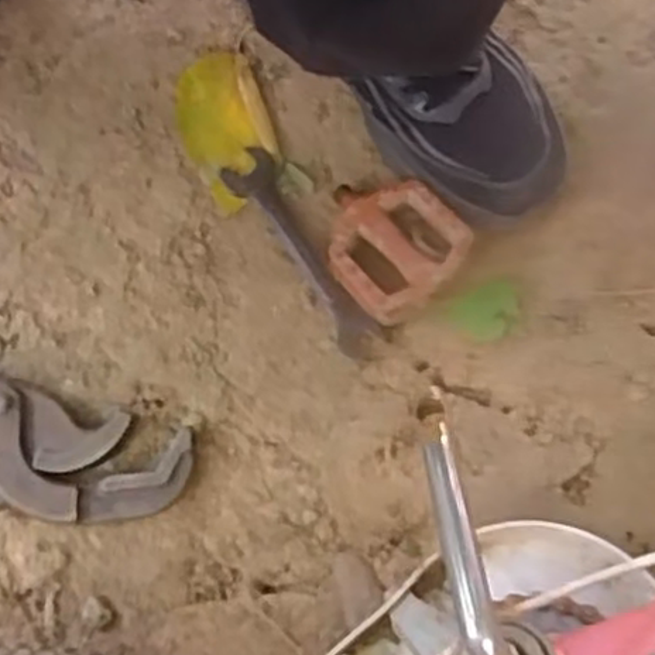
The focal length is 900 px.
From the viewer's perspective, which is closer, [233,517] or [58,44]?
[233,517]

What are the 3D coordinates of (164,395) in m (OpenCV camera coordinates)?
(-0.095, 0.039, 0.544)

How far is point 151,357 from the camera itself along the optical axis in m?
0.549

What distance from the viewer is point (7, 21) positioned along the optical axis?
24.26 inches

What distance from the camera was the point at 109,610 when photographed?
0.517 m

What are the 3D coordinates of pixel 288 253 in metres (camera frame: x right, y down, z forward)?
(-0.024, -0.047, 0.566)

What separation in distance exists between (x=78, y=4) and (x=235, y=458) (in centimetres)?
33.0

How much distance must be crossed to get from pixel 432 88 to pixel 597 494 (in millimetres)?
254

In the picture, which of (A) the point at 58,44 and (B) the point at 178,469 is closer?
(B) the point at 178,469

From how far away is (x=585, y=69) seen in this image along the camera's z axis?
0.583 meters

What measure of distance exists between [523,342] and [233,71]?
26.4 centimetres

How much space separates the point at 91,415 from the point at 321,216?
18.4 centimetres

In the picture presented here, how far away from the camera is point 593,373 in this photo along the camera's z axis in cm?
53.7

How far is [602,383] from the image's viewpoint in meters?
0.534

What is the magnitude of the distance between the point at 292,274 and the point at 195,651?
21.9 cm

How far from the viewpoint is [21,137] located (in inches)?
23.26

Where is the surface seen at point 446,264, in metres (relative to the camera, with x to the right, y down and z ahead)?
(0.071, -0.037, 0.526)

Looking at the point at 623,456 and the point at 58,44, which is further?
the point at 58,44

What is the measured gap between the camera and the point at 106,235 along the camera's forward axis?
0.573 m

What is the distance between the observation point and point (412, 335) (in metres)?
0.555

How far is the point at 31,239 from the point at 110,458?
0.150 metres
